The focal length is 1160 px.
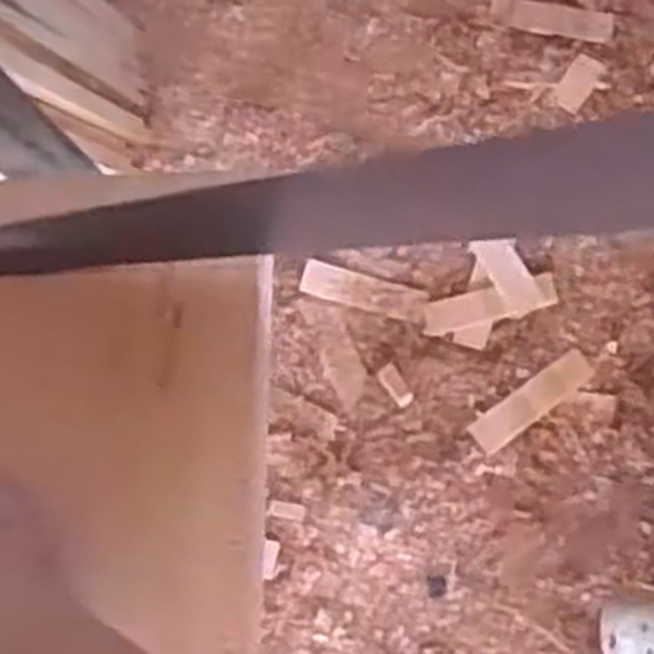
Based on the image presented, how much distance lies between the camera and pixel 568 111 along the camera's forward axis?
130.0 cm

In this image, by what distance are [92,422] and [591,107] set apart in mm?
1007

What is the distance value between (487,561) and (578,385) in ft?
0.689

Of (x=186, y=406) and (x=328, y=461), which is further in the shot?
(x=328, y=461)

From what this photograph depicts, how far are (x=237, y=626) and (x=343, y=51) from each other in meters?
1.039

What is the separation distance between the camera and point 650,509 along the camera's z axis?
3.938 ft

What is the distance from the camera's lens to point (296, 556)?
1.232 m

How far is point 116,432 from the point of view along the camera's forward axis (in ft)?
1.374

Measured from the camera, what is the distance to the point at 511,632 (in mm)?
1197

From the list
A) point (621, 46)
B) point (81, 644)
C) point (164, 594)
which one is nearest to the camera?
point (81, 644)

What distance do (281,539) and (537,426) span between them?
0.295 meters

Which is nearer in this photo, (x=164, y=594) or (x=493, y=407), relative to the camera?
(x=164, y=594)

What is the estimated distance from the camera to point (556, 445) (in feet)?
4.024

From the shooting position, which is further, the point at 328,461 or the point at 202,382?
the point at 328,461

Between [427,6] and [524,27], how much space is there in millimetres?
115

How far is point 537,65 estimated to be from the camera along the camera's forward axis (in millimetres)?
1319

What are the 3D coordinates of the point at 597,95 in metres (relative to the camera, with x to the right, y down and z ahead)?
(0.309, -0.264, 1.300)

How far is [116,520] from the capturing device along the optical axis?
40.9 centimetres

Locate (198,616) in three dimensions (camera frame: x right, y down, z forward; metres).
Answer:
(-0.042, 0.097, 0.397)

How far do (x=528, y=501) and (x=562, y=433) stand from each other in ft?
0.262

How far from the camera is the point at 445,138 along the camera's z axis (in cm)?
132.7

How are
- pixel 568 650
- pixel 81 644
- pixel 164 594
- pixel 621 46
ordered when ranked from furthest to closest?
pixel 621 46 > pixel 568 650 > pixel 164 594 > pixel 81 644

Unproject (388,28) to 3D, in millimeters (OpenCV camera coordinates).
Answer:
(71, -347, 1343)
